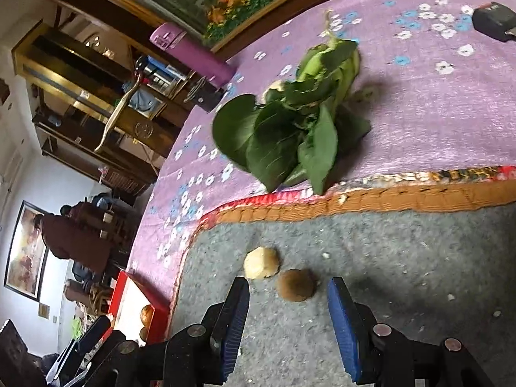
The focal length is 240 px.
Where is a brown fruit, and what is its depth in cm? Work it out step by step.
Position in the image: (294, 285)
Opposite edges: (276, 285), (315, 285)
Apparent size = 315 - 276 = 39 px
Physical size ≈ 2.5 cm
Distance = focal length * physical size / apparent size = 240 * 2.5 / 39 = 15.4 cm
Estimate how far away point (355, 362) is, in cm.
6.9
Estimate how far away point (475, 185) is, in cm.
10.2
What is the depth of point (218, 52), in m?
1.138
